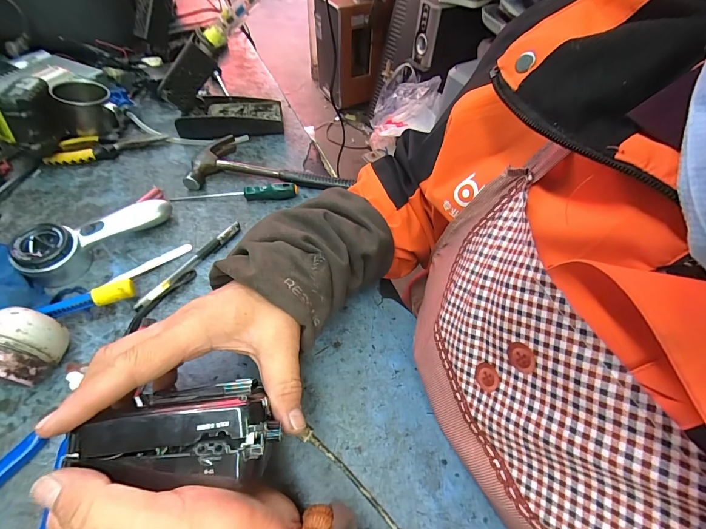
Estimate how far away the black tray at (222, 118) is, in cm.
55.2
